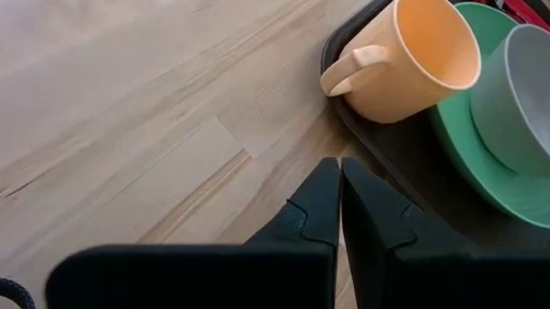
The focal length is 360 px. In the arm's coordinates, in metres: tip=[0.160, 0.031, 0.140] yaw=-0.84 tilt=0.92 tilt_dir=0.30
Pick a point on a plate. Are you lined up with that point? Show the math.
Plate: at (543, 201)
Where the gripper would land if lowered vertically: (217, 237)
Gap right in the picture ≈ 0.334 m
Gap up in the picture ≈ 0.052 m
Picture right, in the arm's axes = (cos(yaw), sin(yaw)) = (cos(-0.84), sin(-0.84)) = (0.667, -0.745)
Picture up, in the arm's axes = (-sin(yaw), cos(yaw)) = (0.745, 0.667)
Move = gap right * picture right + gap up * picture up = 0.334 * (0.667, -0.745) + 0.052 * (0.745, 0.667) = (0.262, -0.214) m
Target = tip + move = (0.160, 0.031) + (0.262, -0.214) = (0.422, -0.183) m
Length of the move = sqrt(0.262^2 + (-0.214)^2) = 0.338 m
Lined up (within 0.02 m)? 0.338 >= 0.02, so no
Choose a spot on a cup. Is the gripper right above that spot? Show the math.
Cup: at (410, 61)
Where the gripper would land if lowered vertically: (217, 237)
Gap right in the picture ≈ 0.097 m
Gap up in the picture ≈ 0.110 m
Picture right, in the arm's axes = (cos(yaw), sin(yaw)) = (cos(-0.84), sin(-0.84)) = (0.667, -0.745)
Picture up, in the arm's axes = (-sin(yaw), cos(yaw)) = (0.745, 0.667)
Move = gap right * picture right + gap up * picture up = 0.097 * (0.667, -0.745) + 0.110 * (0.745, 0.667) = (0.147, 0.001) m
Target = tip + move = (0.160, 0.031) + (0.147, 0.001) = (0.307, 0.032) m
Length of the move = sqrt(0.147^2 + 0.001^2) = 0.147 m
Lined up (within 0.02 m)? 0.147 >= 0.02, so no
